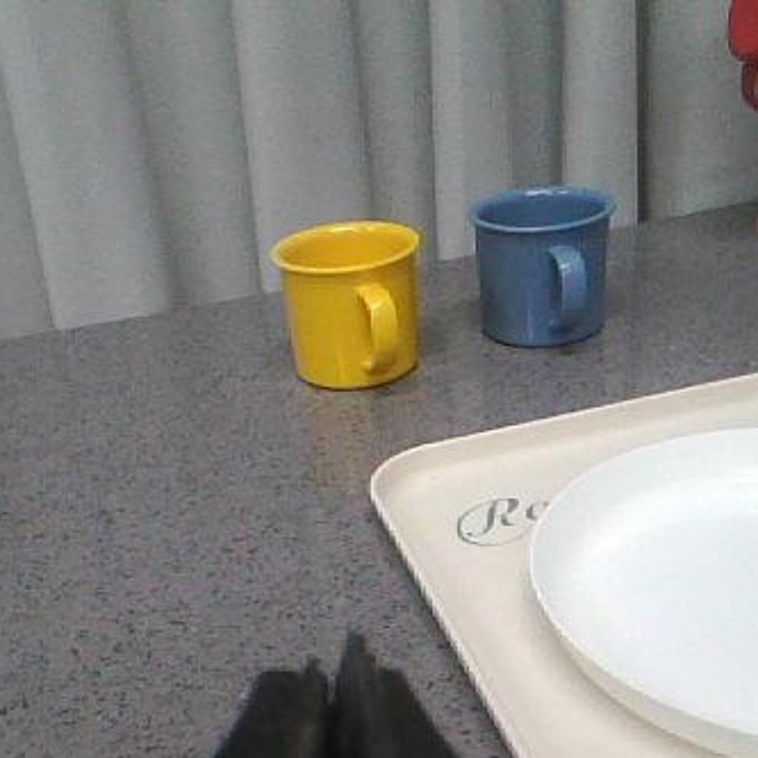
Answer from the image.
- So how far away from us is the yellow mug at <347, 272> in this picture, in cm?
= 55.2
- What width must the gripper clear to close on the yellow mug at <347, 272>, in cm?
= 6.7
